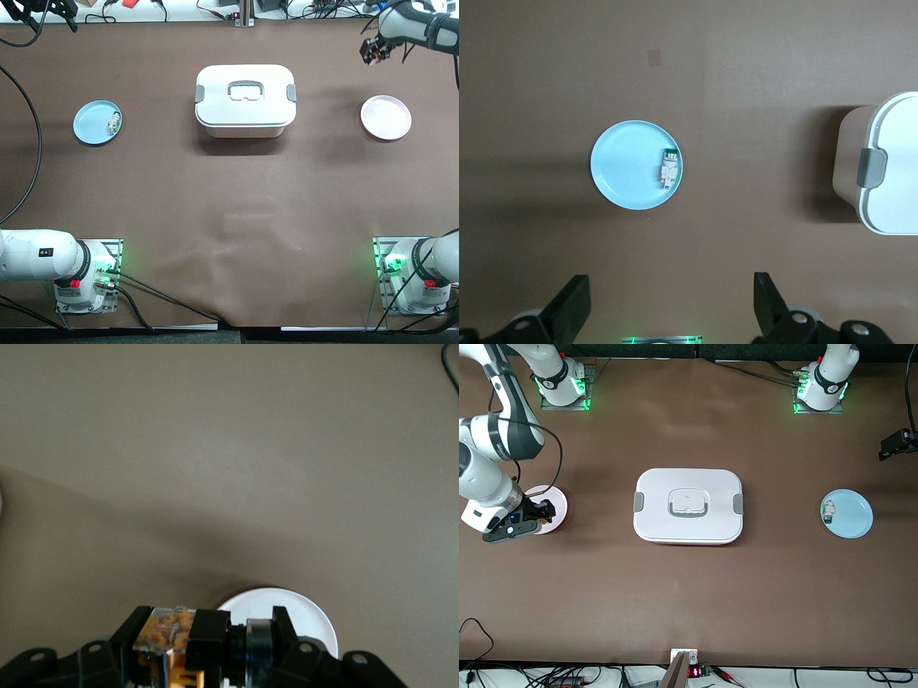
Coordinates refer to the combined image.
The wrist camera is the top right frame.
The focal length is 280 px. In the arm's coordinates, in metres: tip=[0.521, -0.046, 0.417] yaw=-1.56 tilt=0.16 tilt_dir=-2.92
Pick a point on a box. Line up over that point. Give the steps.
Box: pixel (889, 172)
Where the gripper would land: (678, 157)
Offset right in the image ≈ 0.342 m
Offset up in the image ≈ -0.011 m
Image right, in the arm's axes = (cos(yaw), sin(yaw)) = (cos(-1.56), sin(-1.56)) = (0.011, -1.000)
Image up, in the arm's axes = (-sin(yaw), cos(yaw)) = (1.000, 0.011)
Move = offset right × image right + offset up × image up = 0.342 × (0.011, -1.000) + (-0.011) × (1.000, 0.011) = (-0.007, -0.342) m
New position = tip + move = (0.521, -0.046) + (-0.007, -0.342) = (0.514, -0.388) m
Length of the move = √((-0.007)² + (-0.342)²) = 0.342 m
Lined up before moving (within 0.02 m)? 0.342 ≥ 0.02, so no
